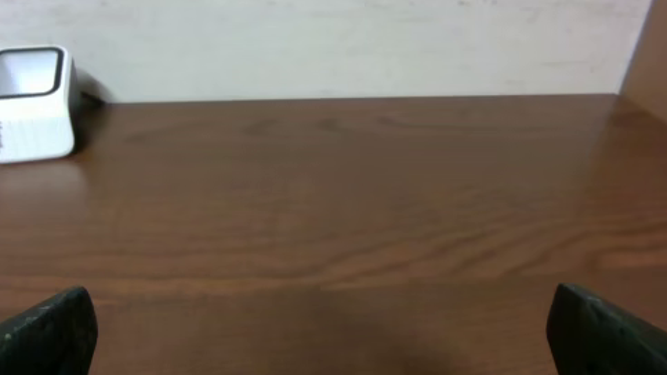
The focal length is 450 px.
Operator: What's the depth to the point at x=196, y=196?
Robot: 40.6 centimetres.
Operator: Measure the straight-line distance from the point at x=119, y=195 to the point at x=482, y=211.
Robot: 32.9 centimetres.
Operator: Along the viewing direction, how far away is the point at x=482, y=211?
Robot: 40.7 centimetres.
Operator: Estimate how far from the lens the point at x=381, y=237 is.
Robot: 37.1 centimetres.
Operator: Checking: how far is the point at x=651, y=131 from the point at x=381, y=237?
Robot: 41.5 centimetres.
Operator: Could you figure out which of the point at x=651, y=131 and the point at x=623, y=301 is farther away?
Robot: The point at x=651, y=131.
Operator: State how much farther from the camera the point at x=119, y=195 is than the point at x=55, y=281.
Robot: 8.9 centimetres.
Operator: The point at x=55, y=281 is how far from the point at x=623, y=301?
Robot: 40.3 centimetres.
